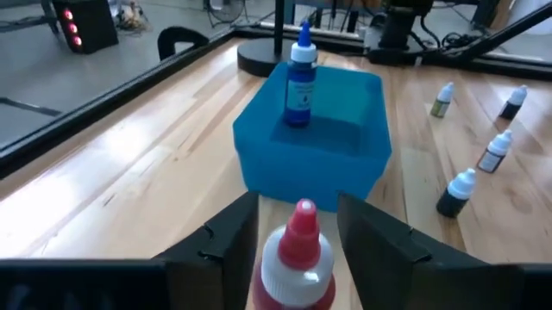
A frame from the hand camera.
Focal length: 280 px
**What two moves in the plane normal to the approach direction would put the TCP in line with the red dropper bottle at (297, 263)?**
Left by 0.3cm, down by 1.2cm.

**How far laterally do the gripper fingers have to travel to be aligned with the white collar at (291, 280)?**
Left by 0.5cm.

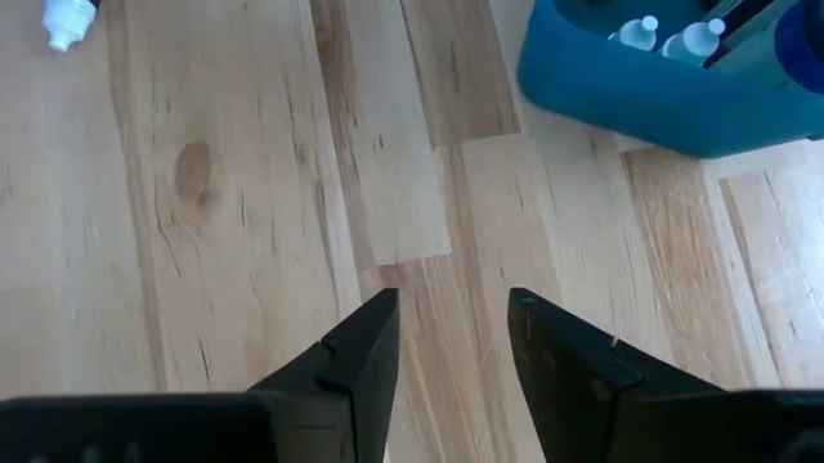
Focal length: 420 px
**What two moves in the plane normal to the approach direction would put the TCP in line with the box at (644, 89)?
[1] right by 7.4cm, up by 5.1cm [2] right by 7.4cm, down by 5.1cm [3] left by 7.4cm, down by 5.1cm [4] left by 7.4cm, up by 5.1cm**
1

